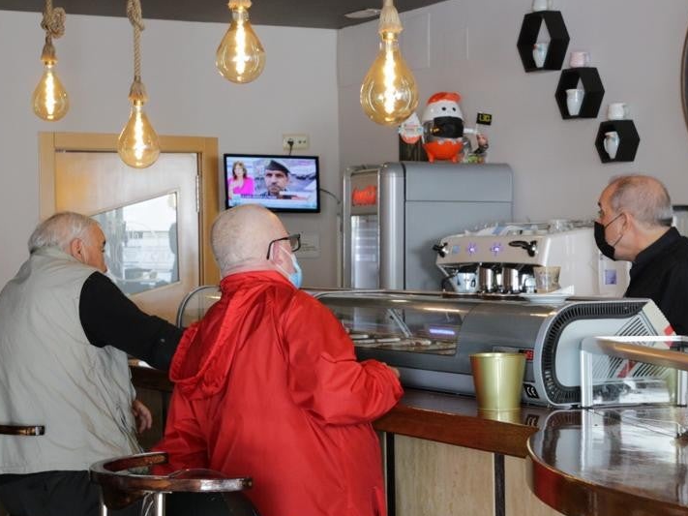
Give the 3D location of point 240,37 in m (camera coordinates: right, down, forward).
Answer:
(-0.35, -0.74, 4.46)

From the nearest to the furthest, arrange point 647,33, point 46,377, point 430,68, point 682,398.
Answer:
point 682,398
point 46,377
point 647,33
point 430,68

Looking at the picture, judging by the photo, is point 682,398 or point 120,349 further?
point 120,349

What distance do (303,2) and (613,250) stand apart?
11.6 ft

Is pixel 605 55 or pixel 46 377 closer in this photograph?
pixel 46 377

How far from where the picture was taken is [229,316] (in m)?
3.03

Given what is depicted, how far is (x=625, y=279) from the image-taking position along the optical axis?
5796mm

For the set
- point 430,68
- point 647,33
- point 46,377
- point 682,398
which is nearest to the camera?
point 682,398

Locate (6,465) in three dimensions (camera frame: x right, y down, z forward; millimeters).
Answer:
(-981, 601, 3906)

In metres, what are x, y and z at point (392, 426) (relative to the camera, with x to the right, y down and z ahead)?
(0.12, 0.41, 3.25)

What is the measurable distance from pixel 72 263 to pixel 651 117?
299 centimetres

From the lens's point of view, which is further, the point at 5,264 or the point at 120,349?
the point at 5,264

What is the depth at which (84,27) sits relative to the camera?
7.70 metres

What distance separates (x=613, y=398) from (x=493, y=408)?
27 cm

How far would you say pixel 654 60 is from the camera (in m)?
5.88

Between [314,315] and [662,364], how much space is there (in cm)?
80

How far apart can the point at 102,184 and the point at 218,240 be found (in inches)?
190

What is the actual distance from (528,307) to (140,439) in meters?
2.07

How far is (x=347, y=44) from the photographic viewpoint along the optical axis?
8.23m

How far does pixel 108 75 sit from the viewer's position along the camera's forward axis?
7755mm

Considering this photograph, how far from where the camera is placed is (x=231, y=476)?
9.12ft

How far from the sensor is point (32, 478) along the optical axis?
3868mm

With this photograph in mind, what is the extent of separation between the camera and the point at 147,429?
4.52 meters
